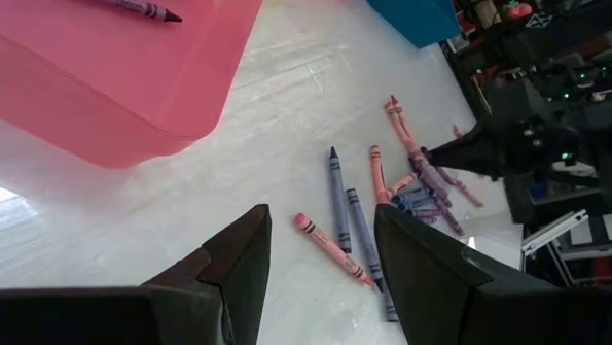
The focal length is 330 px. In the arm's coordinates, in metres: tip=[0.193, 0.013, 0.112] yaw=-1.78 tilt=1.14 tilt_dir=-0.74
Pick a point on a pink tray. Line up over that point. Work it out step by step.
Pink tray: at (95, 67)
Where the gripper would land: (162, 272)
Error right in the picture ≈ -0.064 m
Error up in the picture ≈ 0.094 m
Picture right, in the arm's axes = (cos(yaw), sin(yaw)) = (cos(-1.78), sin(-1.78)) = (-0.208, -0.978)
Picture up, in the arm's axes = (-sin(yaw), cos(yaw)) = (0.978, -0.208)
Move = error right × picture right + error up × picture up = -0.064 × (-0.208, -0.978) + 0.094 × (0.978, -0.208) = (0.105, 0.043) m
Target = tip + move = (0.193, 0.013) + (0.105, 0.043) = (0.298, 0.056) m
Distance to move = √(0.105² + 0.043²) = 0.113 m
Lined up to begin with (within 0.02 m)? 0.113 ≥ 0.02, so no
